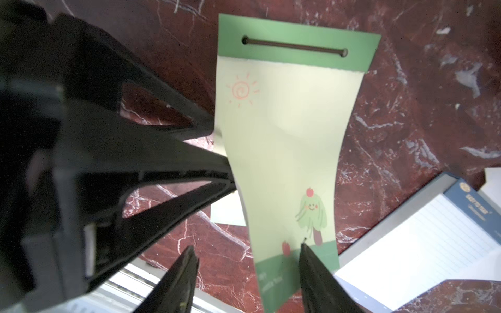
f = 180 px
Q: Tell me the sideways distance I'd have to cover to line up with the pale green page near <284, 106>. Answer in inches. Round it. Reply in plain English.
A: The arm's lateral step to align the jaws with the pale green page near <284, 106> is 1 in to the right.
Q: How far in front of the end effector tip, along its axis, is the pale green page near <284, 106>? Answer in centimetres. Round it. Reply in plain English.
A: Ignoring sideways offset, the pale green page near <284, 106> is ahead of the fingertips along the gripper's pointing direction by 6 cm.
